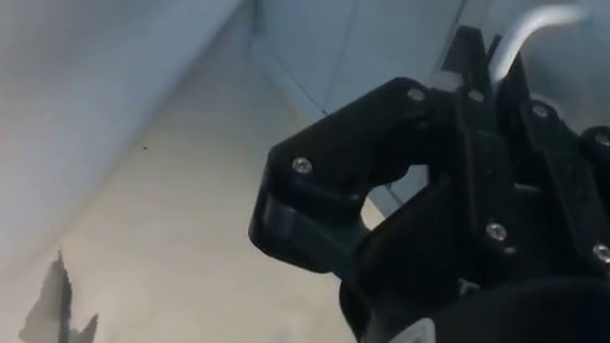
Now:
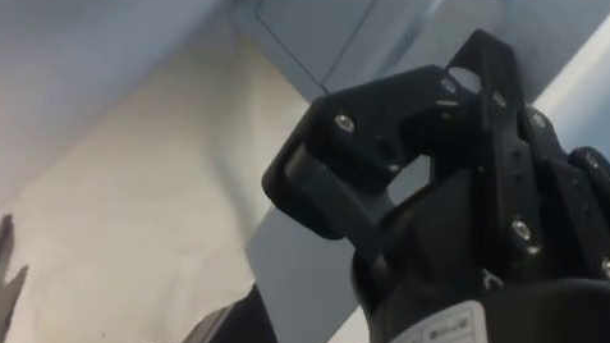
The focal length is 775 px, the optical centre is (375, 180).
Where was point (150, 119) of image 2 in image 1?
[192, 165]
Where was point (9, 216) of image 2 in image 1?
[59, 263]
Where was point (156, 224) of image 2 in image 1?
[239, 276]
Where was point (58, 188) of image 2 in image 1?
[109, 237]
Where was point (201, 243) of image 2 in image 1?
[301, 297]
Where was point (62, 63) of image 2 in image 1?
[66, 108]
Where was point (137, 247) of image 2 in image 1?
[225, 300]
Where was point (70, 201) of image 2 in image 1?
[129, 250]
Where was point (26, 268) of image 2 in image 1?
[96, 317]
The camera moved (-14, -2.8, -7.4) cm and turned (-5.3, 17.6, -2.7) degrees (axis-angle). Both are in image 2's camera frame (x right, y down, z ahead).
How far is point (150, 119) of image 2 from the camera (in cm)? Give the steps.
Same point in image 1: (192, 165)
Lens distortion: small
With the camera's turn undone = (192, 165) rotated by (5.3, -17.6, 2.7) degrees = (-88, 69)
Shift in x = -88 - 150 = -238 px
Pixels from centre = -88 - 375 = -463 px
Depth = (focal length × move right - pixels from centre × move ahead) / shift = (775 × (-14) - (-463) × (-7.4)) / (-238) = (-10850 - 3426.2) / (-238) = -14276.2 / (-238) = 60.0 cm
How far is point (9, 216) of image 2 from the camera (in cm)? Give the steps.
Same point in image 1: (59, 263)
Lens distortion: small
With the camera's turn undone = (59, 263) rotated by (5.3, -17.6, 2.7) degrees = (-270, 176)
Shift in x = -270 - 9 = -279 px
Pixels from centre = -270 - 375 = -645 px
Depth = (focal length × move right - pixels from centre × move ahead) / shift = (775 × (-14) - (-645) × (-7.4)) / (-279) = (-10850 - 4773) / (-279) = -15623 / (-279) = 56.0 cm
